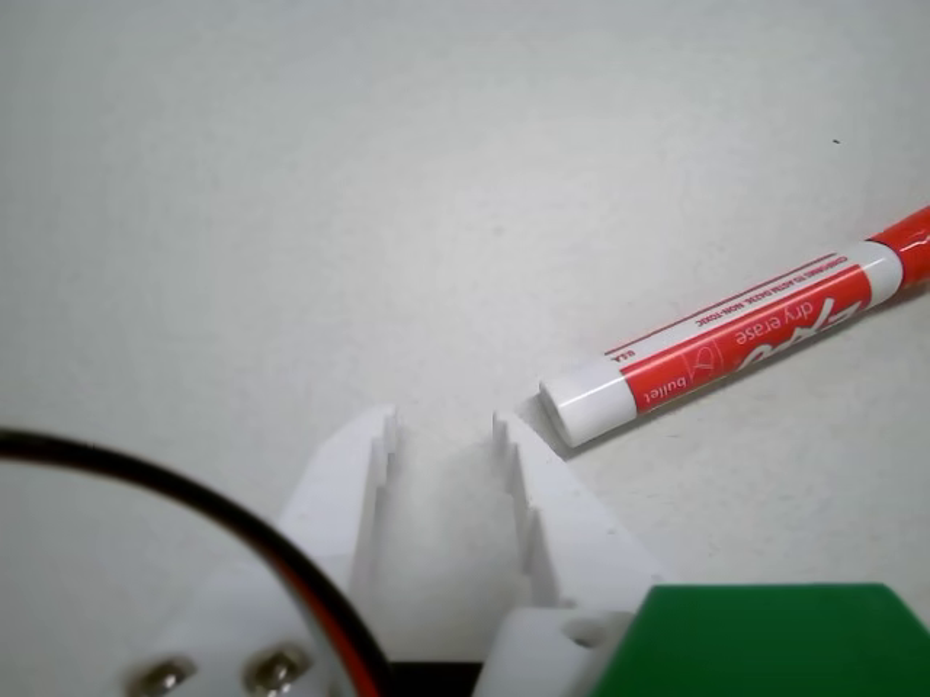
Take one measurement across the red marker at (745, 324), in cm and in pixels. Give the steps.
Real size: about 1.8 cm
Edges: (732, 296), (762, 361)
Size in the image = sqrt((762 - 732)^2 + (361 - 296)^2) = 72 px
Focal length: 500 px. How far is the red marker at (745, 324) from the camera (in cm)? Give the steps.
Distance = focal length * real size / size in the image = 500 * 1.8 / 72 = 12.5 cm
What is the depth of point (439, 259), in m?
0.142
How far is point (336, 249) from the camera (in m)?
0.143
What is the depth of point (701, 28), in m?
0.145
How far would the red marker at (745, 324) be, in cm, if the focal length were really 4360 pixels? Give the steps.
Distance = focal length * real size / size in the image = 4360 * 1.8 / 72 = 109.0 cm
